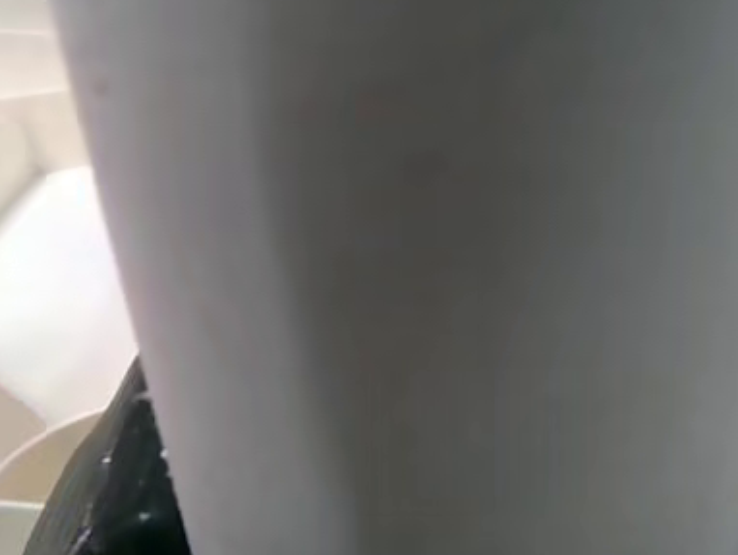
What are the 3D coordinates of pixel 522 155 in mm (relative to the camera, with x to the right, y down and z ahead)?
(9, -7, 45)

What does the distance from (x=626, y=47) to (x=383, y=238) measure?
18 millimetres

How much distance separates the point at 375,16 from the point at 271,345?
23mm

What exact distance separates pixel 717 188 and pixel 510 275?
0.014m

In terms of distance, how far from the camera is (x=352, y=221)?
0.047 meters

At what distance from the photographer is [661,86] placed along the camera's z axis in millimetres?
44

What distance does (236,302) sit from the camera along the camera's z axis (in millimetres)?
52

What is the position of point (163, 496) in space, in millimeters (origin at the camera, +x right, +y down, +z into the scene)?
(-16, 17, 61)

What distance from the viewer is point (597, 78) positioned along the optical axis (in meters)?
0.043

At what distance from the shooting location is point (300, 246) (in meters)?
0.049

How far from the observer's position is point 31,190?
0.932ft

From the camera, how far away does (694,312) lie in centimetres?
5.2

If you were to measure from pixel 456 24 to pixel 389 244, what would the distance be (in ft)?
0.045

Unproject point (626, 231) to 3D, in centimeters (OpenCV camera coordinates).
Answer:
(1.6, -0.3, 4.8)

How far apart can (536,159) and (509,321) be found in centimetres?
1.1

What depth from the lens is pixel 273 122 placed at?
0.148 ft

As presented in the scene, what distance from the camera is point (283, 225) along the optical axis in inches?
1.90

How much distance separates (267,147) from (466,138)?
0.039 feet
